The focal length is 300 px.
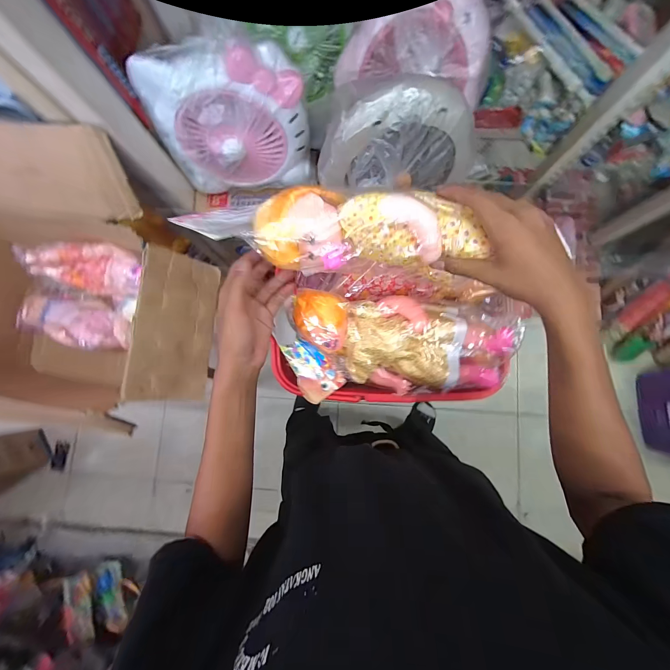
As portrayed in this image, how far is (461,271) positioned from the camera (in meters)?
0.314

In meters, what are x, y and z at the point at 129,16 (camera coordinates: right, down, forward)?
(-0.367, -0.570, 0.538)

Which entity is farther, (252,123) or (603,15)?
(603,15)

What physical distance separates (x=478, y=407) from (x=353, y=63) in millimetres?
1203

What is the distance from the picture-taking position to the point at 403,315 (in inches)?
17.39

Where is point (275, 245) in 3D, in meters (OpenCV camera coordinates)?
(-0.058, -0.088, 0.295)

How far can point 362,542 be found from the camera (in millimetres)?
303

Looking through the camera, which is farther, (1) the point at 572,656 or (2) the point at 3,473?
(2) the point at 3,473

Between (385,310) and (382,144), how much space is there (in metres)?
0.240

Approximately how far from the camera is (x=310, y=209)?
293 millimetres

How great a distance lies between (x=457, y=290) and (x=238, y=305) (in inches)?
13.31

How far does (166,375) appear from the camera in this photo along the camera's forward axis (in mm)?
537

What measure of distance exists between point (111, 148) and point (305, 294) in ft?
1.181

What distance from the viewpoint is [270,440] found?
1.453 meters

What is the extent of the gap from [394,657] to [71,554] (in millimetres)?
1586

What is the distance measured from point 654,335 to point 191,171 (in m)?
1.625

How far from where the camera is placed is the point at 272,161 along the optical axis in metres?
0.587

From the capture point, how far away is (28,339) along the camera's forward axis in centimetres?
71.2

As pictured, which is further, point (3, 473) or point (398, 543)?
point (3, 473)

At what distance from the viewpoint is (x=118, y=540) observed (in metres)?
1.326

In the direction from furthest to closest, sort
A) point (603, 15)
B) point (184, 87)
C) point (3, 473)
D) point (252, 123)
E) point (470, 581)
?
1. point (3, 473)
2. point (603, 15)
3. point (252, 123)
4. point (184, 87)
5. point (470, 581)

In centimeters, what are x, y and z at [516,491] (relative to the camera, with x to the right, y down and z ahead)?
(73.2, 63.3, 121.5)

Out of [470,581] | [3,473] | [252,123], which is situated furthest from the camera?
[3,473]
